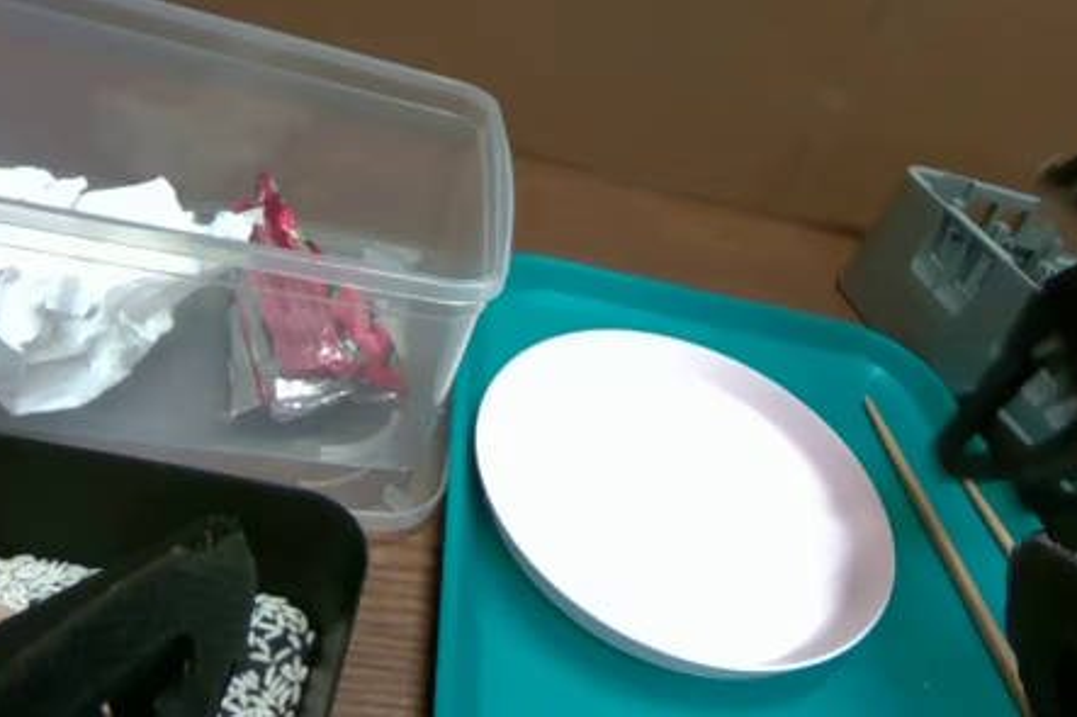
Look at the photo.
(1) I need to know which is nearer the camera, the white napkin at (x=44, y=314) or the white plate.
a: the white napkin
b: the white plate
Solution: a: the white napkin
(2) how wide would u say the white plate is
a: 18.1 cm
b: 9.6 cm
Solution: a: 18.1 cm
